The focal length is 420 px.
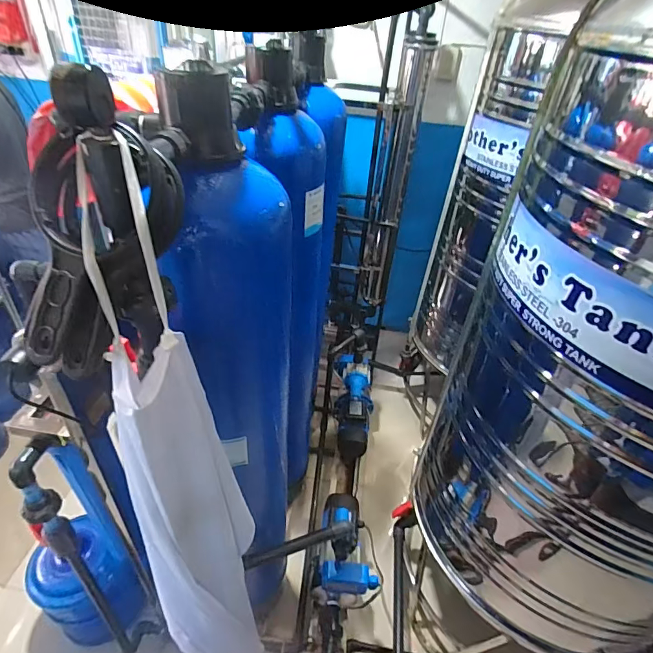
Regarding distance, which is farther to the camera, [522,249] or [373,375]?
[373,375]

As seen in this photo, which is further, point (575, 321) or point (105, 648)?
point (105, 648)

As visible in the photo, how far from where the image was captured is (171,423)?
19.96 inches

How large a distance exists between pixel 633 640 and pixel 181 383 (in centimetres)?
130.7

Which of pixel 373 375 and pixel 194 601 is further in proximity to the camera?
pixel 373 375

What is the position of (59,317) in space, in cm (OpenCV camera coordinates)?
(-25.5, -0.8, 39.8)

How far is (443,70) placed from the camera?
6.014 feet

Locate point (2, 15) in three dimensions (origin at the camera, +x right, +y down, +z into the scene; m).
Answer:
(-1.481, -1.422, 1.904)

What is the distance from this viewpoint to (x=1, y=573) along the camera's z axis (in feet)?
5.105

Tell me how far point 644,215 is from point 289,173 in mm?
619

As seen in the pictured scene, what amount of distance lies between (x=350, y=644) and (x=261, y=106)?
1625 mm

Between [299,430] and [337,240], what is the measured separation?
0.998m

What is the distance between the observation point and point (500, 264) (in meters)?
0.847

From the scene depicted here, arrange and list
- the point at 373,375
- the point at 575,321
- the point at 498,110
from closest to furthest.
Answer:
1. the point at 575,321
2. the point at 498,110
3. the point at 373,375

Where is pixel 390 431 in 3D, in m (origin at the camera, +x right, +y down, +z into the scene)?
(0.343, 0.561, 2.220)

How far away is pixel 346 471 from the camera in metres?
1.865

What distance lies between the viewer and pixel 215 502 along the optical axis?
2.164ft

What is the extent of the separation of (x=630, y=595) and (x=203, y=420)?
100.9cm

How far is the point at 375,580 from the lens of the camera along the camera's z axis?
122.1 cm

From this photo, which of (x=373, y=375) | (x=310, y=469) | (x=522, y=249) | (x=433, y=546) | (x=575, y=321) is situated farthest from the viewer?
(x=373, y=375)

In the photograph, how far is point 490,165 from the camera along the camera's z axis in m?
1.386

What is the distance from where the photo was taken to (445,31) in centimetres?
182.4

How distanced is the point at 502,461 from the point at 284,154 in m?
0.818
